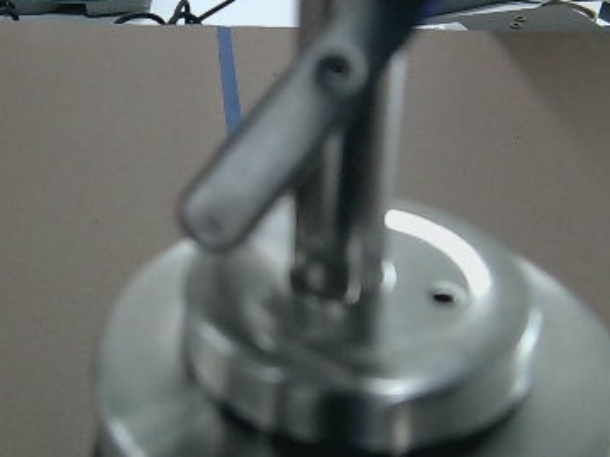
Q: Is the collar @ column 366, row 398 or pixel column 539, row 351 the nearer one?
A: the collar @ column 366, row 398
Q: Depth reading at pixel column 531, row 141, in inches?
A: 19.4 inches
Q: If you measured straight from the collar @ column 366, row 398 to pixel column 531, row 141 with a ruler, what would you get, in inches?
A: 15.4 inches
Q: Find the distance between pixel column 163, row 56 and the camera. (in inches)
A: 21.1 inches
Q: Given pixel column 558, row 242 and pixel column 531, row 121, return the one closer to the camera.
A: pixel column 558, row 242
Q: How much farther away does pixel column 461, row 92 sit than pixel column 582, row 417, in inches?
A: 15.2 inches
